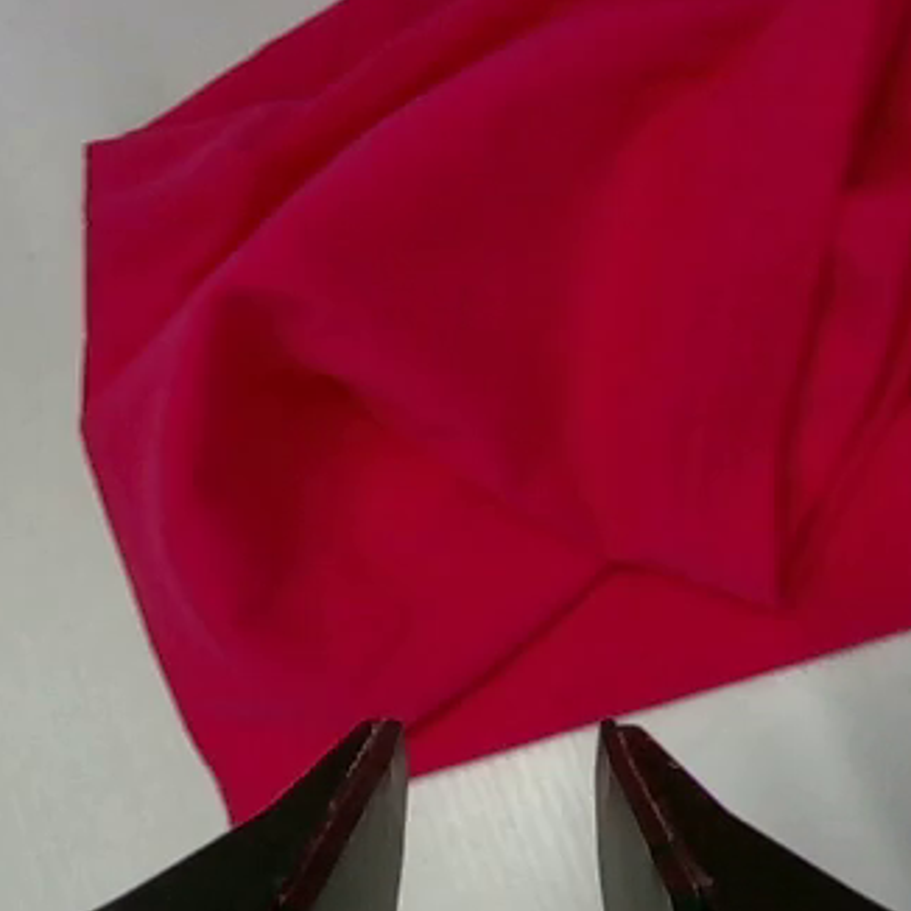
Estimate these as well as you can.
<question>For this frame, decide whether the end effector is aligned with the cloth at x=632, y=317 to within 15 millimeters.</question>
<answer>no</answer>
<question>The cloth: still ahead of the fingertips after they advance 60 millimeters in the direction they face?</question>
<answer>yes</answer>
